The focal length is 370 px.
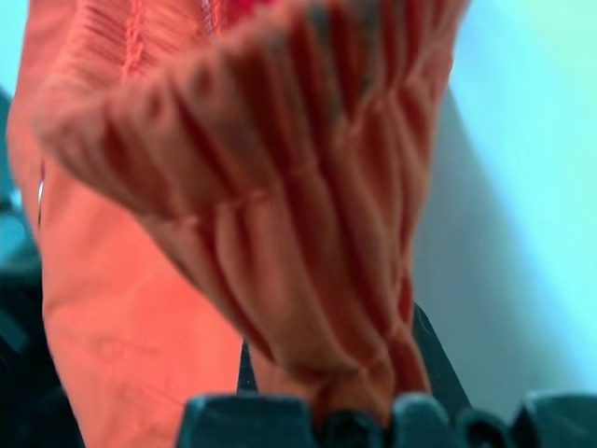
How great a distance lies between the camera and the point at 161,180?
73mm

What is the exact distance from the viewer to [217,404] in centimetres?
5.5

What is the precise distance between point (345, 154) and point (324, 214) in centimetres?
1.4

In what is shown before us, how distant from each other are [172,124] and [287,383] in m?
0.057

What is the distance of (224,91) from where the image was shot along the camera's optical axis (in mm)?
63

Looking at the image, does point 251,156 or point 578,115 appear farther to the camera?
point 578,115

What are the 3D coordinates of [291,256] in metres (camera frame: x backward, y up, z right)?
(-0.079, -0.007, -0.001)

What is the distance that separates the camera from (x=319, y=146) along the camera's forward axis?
7.7 centimetres

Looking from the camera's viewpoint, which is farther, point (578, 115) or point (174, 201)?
point (578, 115)

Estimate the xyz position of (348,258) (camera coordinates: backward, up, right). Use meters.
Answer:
(-0.082, -0.008, 0.012)

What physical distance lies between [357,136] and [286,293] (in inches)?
1.49

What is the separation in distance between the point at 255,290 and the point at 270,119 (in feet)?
0.119

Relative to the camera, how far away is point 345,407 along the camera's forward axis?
7.6cm

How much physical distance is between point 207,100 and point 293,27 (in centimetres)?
1.9

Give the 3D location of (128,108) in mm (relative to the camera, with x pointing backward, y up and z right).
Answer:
(-71, 22, -32)

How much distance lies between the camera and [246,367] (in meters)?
0.080

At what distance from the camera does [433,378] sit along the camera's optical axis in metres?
0.074

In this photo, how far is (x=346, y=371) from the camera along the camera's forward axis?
78 mm

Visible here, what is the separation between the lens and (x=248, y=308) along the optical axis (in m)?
0.081

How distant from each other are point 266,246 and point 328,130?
28mm

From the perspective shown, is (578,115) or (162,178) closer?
(162,178)
